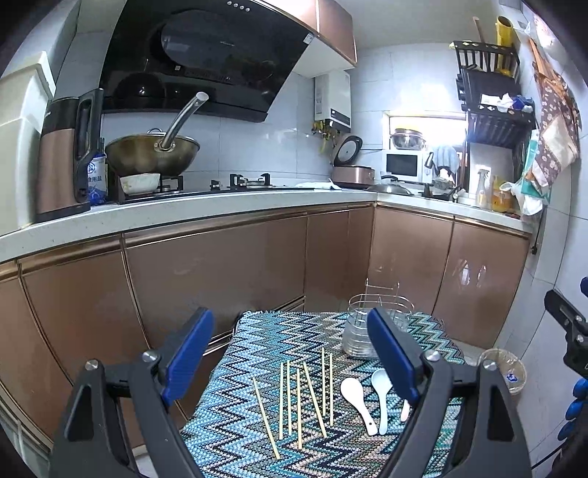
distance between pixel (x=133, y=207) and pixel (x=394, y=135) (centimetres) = 175
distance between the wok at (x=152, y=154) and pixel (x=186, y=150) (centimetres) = 12
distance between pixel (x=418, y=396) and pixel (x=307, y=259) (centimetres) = 75
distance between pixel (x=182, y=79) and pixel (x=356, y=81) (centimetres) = 157
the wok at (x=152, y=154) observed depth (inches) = 19
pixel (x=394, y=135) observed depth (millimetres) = 1459
